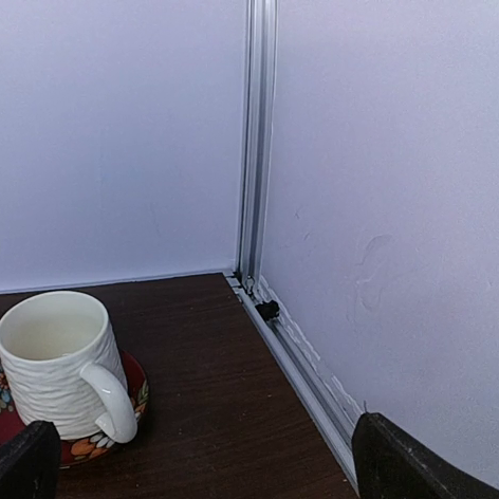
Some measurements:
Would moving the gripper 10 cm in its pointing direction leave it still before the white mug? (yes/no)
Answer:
yes
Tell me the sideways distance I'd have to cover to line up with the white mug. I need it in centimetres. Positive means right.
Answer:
-12.5
